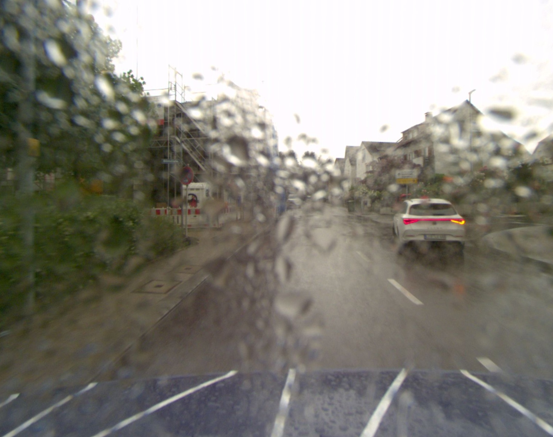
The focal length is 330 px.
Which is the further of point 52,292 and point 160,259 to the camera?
point 160,259

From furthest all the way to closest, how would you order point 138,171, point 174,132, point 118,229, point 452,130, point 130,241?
point 452,130 → point 174,132 → point 138,171 → point 130,241 → point 118,229

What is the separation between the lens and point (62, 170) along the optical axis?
38.7 ft

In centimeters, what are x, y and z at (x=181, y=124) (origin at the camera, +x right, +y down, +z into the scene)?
(-580, -582, 2055)

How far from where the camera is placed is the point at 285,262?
847 cm

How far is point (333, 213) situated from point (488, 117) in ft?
66.2

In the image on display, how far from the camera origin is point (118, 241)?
6212mm

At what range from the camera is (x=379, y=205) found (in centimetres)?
2993

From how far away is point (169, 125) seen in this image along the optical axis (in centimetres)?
1860

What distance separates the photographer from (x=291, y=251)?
1027 centimetres

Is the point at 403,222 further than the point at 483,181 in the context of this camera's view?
No

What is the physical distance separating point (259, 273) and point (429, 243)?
4.19 m

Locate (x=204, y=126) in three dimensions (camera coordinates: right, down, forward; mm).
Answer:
(-4311, -5610, 20341)

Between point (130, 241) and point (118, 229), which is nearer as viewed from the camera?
point (118, 229)

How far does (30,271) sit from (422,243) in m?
7.64

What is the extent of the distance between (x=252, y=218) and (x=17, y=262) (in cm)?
1797

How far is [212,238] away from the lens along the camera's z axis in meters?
13.5

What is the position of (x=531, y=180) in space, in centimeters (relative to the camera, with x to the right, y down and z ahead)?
(1744, -260, 2165)

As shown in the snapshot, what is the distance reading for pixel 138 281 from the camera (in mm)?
6770

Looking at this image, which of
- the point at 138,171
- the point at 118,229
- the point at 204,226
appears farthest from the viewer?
the point at 138,171

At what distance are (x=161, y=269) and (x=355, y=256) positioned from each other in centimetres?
485

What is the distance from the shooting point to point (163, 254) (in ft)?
27.7

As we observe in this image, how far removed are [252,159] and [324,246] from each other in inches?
429
